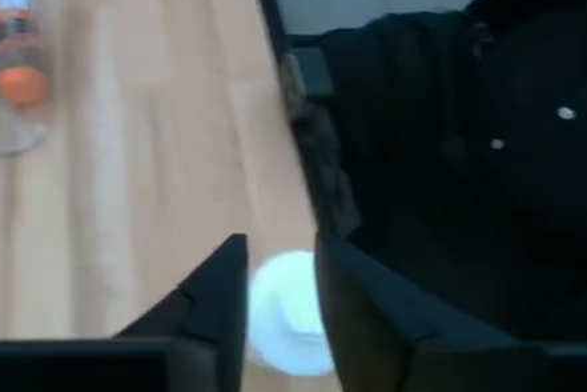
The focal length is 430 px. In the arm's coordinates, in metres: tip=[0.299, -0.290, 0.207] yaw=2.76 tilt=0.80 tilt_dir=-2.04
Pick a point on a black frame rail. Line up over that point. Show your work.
Black frame rail: pixel (308, 128)
Where the gripper would land: (226, 329)
Gap right in the picture: about 0.061 m
Gap up in the picture: about 0.148 m
Picture right, in the arm's axes = (cos(yaw), sin(yaw)) = (cos(2.76), sin(2.76)) = (-0.928, 0.372)
Picture up, in the arm's axes = (-sin(yaw), cos(yaw)) = (-0.372, -0.928)
Move = gap right * picture right + gap up * picture up = 0.061 * (-0.928, 0.372) + 0.148 * (-0.372, -0.928) = (-0.112, -0.115) m
Goal = tip + move = (0.299, -0.290) + (-0.112, -0.115) = (0.187, -0.405) m
Length of the move = sqrt((-0.112)^2 + (-0.115)^2) = 0.161 m
Lined up before moving (within 0.02 m)? 0.161 >= 0.02, so no
